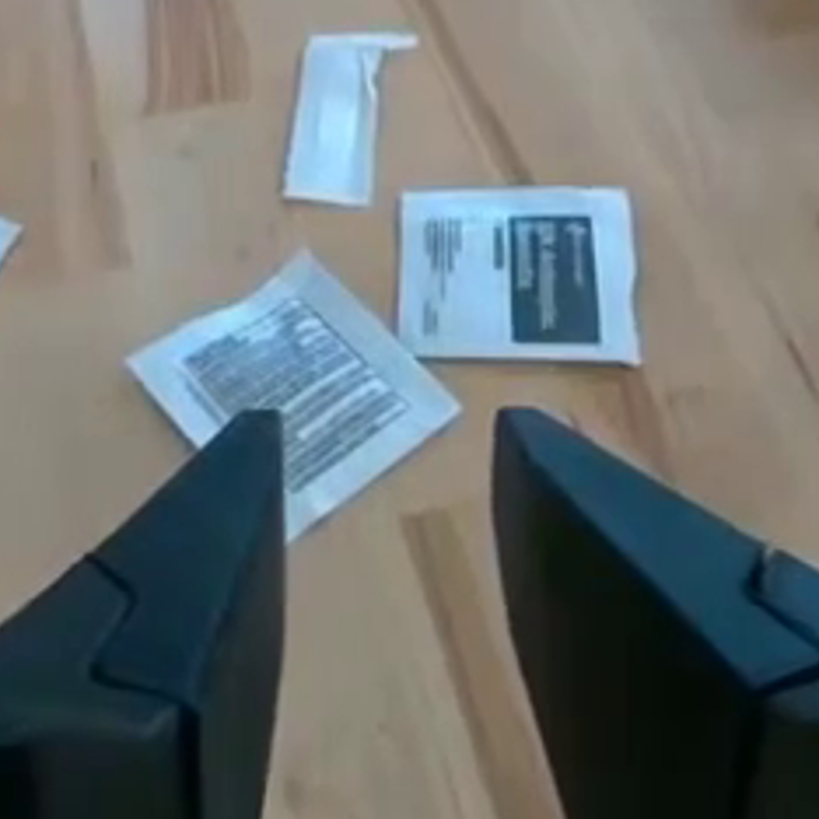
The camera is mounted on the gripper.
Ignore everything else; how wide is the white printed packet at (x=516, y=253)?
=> approximately 2 inches
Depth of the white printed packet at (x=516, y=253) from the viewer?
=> approximately 11 inches
